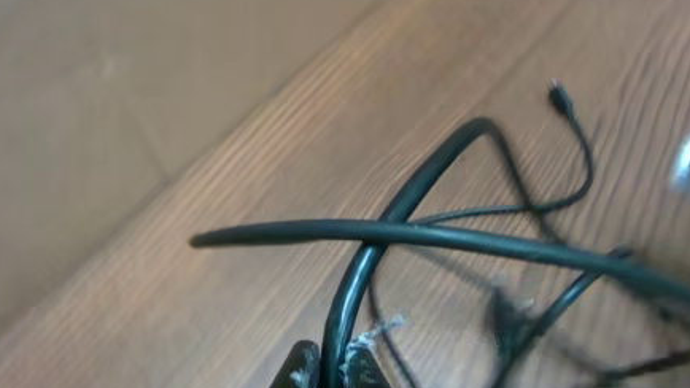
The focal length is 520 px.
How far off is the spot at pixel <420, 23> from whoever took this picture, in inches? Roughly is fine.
21
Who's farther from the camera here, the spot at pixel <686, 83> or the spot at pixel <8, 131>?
spot at pixel <686, 83>
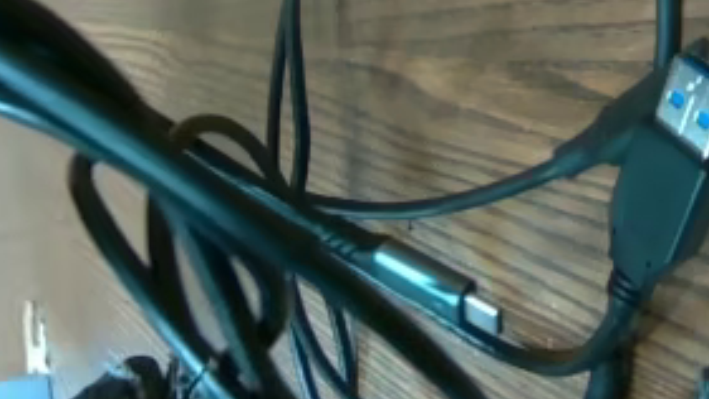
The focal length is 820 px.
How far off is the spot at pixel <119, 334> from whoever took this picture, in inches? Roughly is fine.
23
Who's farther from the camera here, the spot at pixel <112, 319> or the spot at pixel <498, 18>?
spot at pixel <112, 319>
